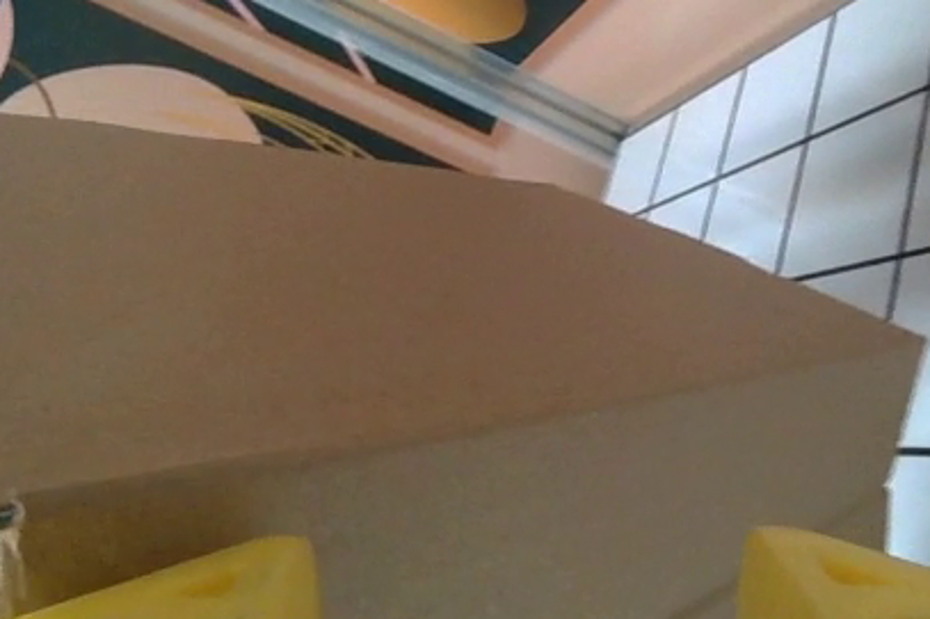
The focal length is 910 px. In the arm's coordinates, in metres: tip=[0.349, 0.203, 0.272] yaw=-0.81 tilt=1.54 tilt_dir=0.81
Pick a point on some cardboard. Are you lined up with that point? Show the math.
Cardboard: at (524, 407)
Where the gripper would land if lowered straight down: (526, 580)
Offset right in the picture: about -0.004 m
Offset up in the picture: about 0.034 m
Picture right, in the arm's axes = (cos(yaw), sin(yaw)) = (cos(-0.81), sin(-0.81)) = (0.689, -0.724)
Picture up, in the arm's axes = (-sin(yaw), cos(yaw)) = (0.724, 0.689)
Move = offset right * picture right + offset up * picture up = -0.004 * (0.689, -0.724) + 0.034 * (0.724, 0.689) = (0.022, 0.026) m
Goal = tip + move = (0.349, 0.203) + (0.022, 0.026) = (0.371, 0.229) m
Length of the move = sqrt(0.022^2 + 0.026^2) = 0.034 m
Lined up (within 0.02 m)? 0.034 >= 0.02, so no
